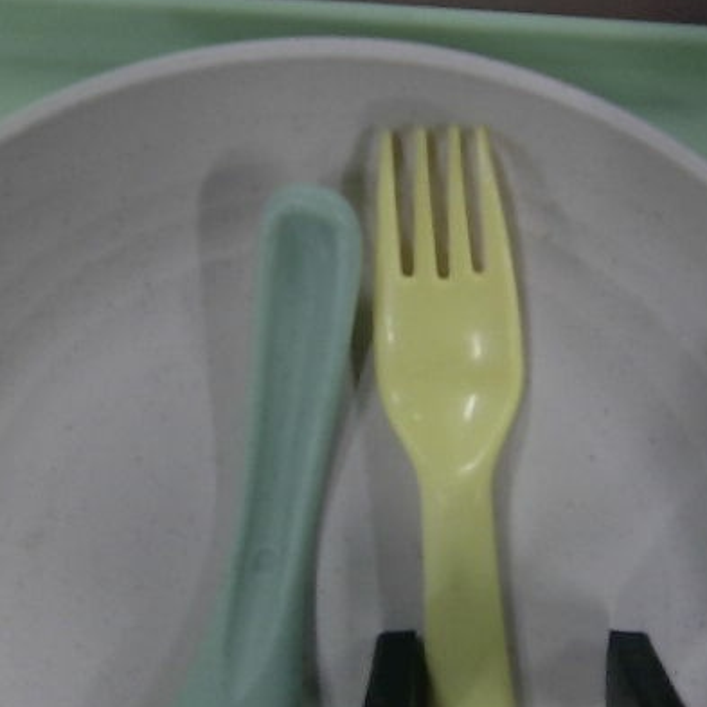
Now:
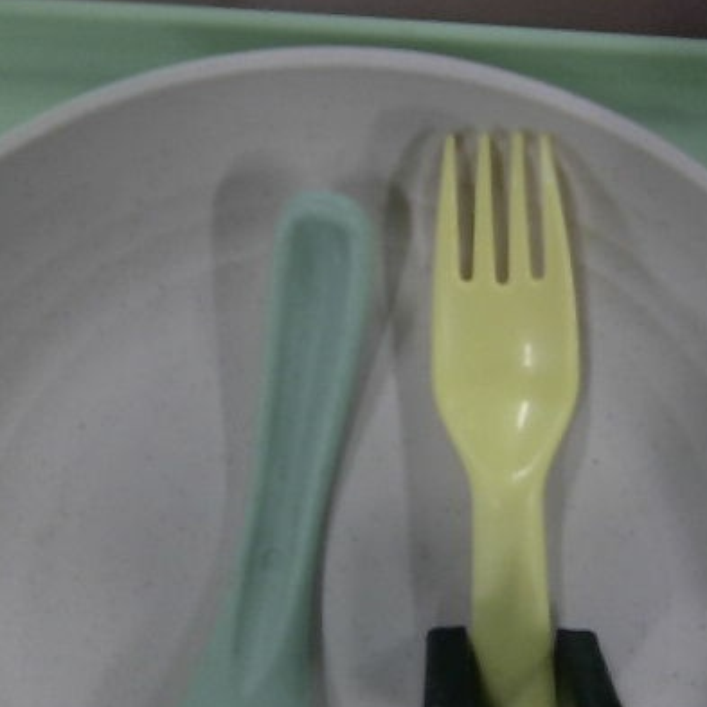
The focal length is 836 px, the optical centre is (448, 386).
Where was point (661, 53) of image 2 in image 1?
[655, 39]
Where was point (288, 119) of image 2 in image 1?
[273, 112]
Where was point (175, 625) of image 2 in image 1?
[167, 628]
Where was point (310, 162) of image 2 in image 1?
[297, 156]
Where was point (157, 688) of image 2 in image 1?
[149, 692]
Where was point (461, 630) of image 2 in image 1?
moved
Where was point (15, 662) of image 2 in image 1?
[5, 668]
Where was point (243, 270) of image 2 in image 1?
[231, 267]
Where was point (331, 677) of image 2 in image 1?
[326, 679]
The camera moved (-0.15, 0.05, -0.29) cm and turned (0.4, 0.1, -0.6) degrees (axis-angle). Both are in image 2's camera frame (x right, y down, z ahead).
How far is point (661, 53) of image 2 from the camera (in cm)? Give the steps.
Match in image 1: (655, 39)
Lens distortion: small
With the camera's turn undone = (655, 39) rotated by (-0.4, -0.1, 0.6) degrees = (656, 48)
Disparity in x = 656 - 661 = -5 px, too small to triangulate
Depth by eye ≈ 14.7 cm
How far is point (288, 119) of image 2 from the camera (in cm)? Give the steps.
Match in image 1: (273, 112)
Lens distortion: small
With the camera's turn undone = (273, 112) rotated by (-0.4, -0.1, 0.6) degrees = (275, 117)
Disparity in x = 275 - 288 = -13 px
Pixels from centre = 275 - 448 = -173 px
Depth = (focal length × move right - pixels from centre × move ahead) / disparity = (836 × (-0.15) - (-173) × (-0.29)) / (-13) = (-125.4 - 50.17) / (-13) = -175.57 / (-13) = 13.5 cm
